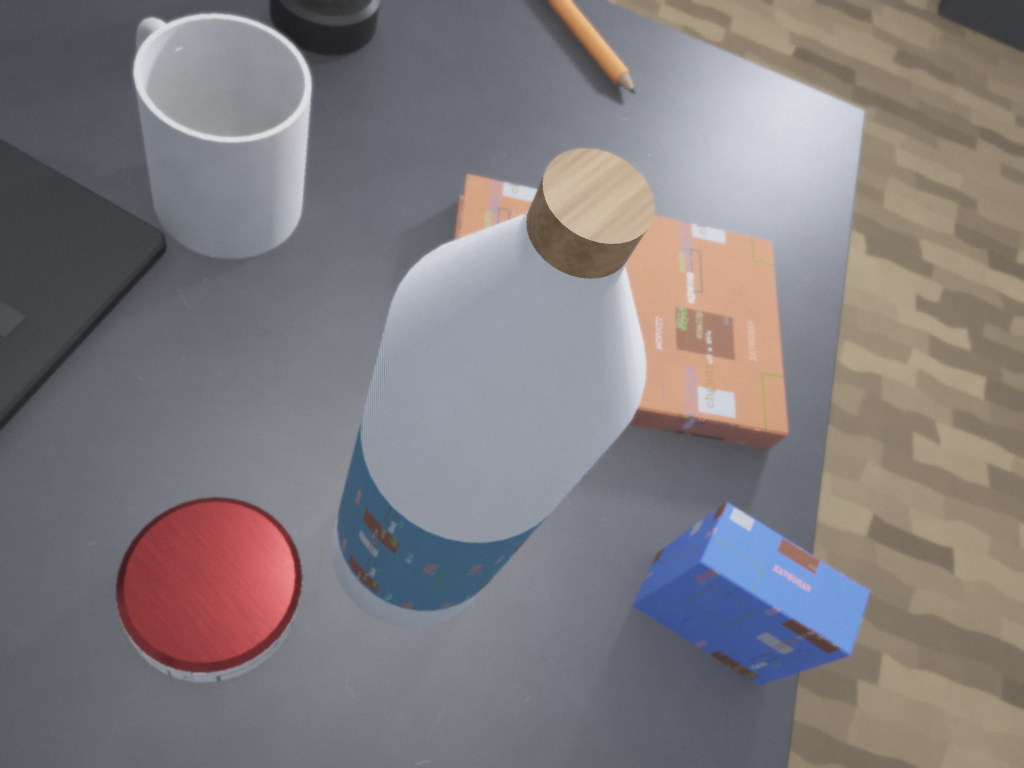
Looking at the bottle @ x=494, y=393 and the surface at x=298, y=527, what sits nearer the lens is the bottle @ x=494, y=393.
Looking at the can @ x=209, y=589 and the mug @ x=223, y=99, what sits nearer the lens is the can.
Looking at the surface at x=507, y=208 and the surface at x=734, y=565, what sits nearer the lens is the surface at x=734, y=565.
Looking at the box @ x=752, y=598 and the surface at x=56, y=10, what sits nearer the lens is the box @ x=752, y=598.
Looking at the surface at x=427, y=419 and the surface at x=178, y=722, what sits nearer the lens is the surface at x=427, y=419.
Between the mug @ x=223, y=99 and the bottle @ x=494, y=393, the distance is 37 cm.
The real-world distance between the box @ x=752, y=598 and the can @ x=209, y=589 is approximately 26 cm.
